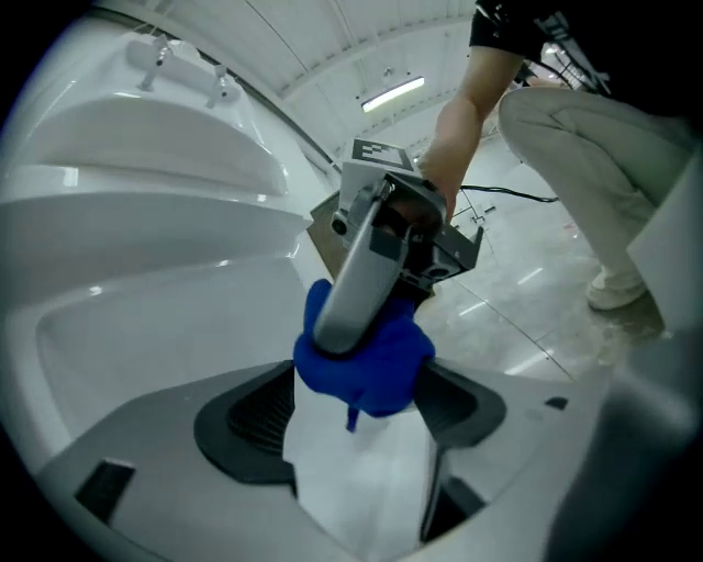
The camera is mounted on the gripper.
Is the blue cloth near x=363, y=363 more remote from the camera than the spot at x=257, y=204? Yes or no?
No

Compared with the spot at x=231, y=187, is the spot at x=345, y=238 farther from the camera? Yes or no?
Yes

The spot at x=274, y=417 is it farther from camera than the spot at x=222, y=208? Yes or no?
No

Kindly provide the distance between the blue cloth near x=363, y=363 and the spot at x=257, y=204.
Approximately 145 millimeters

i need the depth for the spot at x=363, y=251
Approximately 85 millimeters

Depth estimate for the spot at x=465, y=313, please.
Approximately 506 millimeters

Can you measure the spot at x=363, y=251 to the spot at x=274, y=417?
Approximately 94 millimeters

